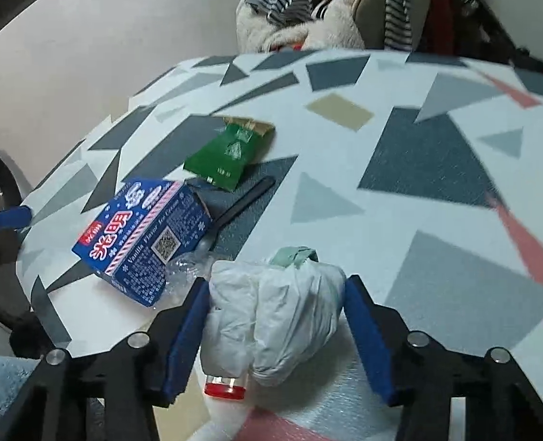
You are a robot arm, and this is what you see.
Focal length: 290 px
1. distance from camera to the worktop at (x=445, y=201), in cm?
18.5cm.
2. Of the crumpled white plastic bag wad at (x=278, y=316) and the surface at (x=196, y=214), which sits deeper in the scene?
The surface at (x=196, y=214).
3. Where along the depth axis is the surface at (x=370, y=337), counting from the camera, in cm?
8.5cm.
